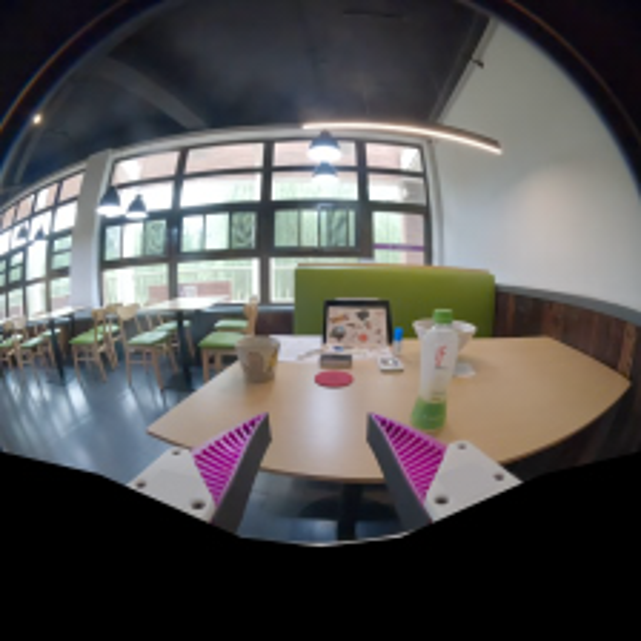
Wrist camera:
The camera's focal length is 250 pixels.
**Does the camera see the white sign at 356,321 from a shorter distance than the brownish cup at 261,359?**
No

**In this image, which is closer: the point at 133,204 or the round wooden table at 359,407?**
The round wooden table at 359,407 is closer to the camera.

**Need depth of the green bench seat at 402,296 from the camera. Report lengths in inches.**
55.8 in from the camera.

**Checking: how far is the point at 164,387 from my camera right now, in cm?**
About 198.8 cm from the camera.

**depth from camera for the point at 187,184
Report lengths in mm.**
About 2827 mm from the camera.

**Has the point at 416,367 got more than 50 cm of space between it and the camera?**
Yes

